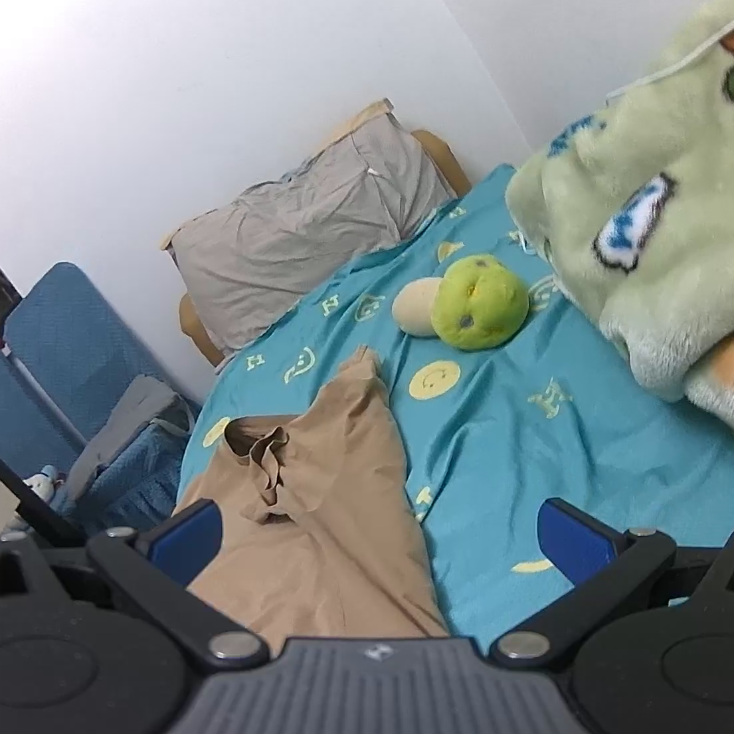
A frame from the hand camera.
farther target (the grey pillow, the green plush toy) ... grey pillow
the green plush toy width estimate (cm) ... 11
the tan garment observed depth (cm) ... 44
